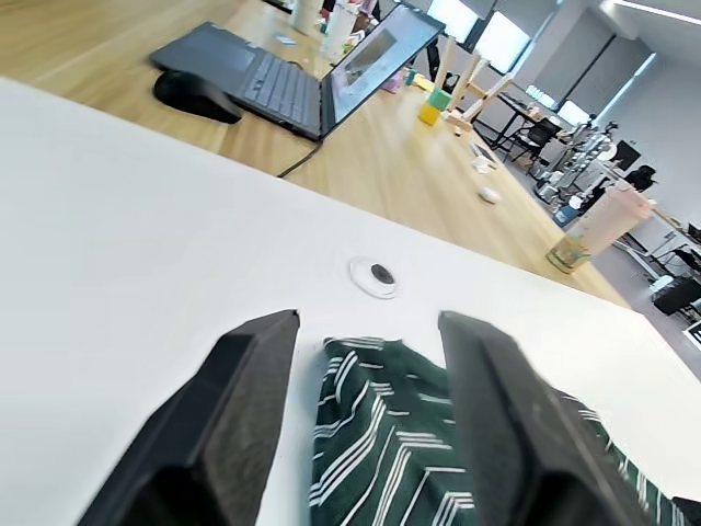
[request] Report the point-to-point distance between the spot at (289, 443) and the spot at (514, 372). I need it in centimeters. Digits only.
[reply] 16.4
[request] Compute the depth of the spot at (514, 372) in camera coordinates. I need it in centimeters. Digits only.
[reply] 6.7
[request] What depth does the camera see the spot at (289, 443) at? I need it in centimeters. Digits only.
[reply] 19.4
